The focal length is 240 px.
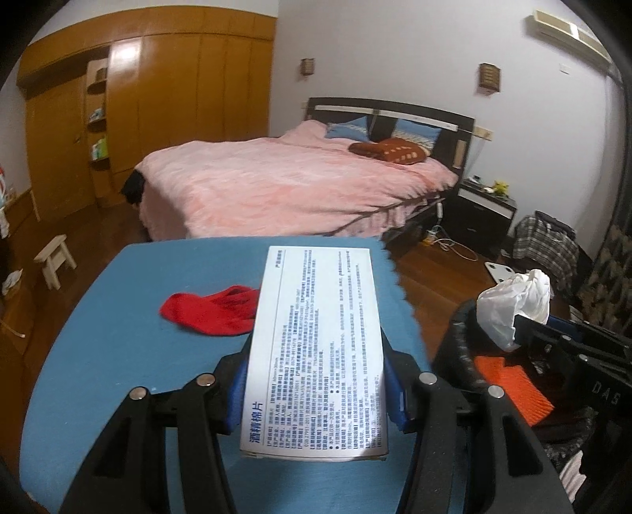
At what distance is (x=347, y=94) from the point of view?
2.133 meters

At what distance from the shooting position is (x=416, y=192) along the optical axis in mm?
1164

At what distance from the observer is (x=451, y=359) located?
247mm

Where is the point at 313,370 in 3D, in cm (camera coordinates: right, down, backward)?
(-0.1, 3.9, -8.8)

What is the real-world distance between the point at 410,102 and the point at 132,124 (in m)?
2.928

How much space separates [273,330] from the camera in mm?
99

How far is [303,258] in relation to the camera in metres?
0.124

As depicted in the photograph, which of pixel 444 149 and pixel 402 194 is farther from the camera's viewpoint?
pixel 444 149

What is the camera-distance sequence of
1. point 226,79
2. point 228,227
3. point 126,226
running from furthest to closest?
point 226,79
point 126,226
point 228,227

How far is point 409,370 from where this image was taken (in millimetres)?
81

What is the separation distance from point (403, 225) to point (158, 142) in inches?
109.40

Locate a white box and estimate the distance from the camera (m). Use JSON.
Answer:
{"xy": [316, 348], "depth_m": 0.095}

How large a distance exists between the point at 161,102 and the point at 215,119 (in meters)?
0.802

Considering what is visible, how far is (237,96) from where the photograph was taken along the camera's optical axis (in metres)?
2.512

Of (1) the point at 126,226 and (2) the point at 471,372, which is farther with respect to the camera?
(1) the point at 126,226

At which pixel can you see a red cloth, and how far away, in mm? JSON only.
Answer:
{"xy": [209, 312], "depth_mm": 295}

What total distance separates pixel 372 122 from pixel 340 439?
253.6cm

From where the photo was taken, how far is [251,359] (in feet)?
0.297

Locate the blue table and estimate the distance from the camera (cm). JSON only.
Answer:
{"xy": [119, 356], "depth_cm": 22.8}

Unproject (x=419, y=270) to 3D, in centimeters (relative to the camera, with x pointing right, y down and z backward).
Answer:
(60.9, 0.5, -133.8)
